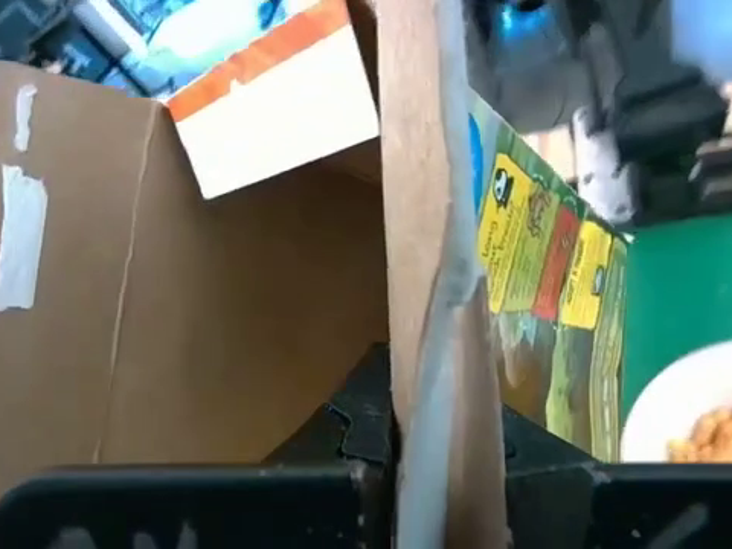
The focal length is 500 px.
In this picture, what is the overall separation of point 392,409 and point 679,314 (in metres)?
0.477

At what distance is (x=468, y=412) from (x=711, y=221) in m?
0.541

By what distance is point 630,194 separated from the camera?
1.740 ft

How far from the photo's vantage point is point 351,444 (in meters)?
0.062

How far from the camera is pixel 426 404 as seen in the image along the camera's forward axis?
6.4cm

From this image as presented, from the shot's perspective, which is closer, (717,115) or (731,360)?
(731,360)

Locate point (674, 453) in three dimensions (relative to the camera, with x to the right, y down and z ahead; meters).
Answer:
(0.220, 0.128, 0.355)

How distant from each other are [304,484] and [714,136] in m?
0.532

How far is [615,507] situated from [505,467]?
0.072 feet

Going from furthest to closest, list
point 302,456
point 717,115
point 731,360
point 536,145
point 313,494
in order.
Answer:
point 536,145, point 717,115, point 731,360, point 302,456, point 313,494

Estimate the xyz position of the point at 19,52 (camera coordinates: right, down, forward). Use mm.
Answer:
(-2432, -1554, 3364)

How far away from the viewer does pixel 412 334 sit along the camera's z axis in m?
0.068

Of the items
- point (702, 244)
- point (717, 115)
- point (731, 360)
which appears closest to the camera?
point (731, 360)

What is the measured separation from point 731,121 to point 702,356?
0.334 m

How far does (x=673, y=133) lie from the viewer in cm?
43.4

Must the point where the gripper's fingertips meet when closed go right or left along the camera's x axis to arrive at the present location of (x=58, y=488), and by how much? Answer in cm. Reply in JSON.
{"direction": "left", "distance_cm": 2.9}

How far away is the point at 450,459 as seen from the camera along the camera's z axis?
64 millimetres

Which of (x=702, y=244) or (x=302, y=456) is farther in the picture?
(x=702, y=244)

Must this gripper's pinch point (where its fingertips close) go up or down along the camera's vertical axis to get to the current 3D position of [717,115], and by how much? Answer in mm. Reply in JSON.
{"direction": "up", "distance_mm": 154}

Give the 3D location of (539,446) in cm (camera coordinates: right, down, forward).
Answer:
(2.2, 2.2, 6.2)

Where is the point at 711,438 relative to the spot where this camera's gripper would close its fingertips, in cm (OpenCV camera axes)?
(24.0, 9.7, 24.6)

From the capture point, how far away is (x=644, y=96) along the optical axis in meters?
0.433

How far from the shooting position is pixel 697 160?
1.619 feet

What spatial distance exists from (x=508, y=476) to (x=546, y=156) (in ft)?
2.117

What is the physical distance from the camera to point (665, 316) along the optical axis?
461mm

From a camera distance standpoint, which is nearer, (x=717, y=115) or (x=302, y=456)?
(x=302, y=456)

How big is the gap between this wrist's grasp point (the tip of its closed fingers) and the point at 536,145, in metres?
0.616
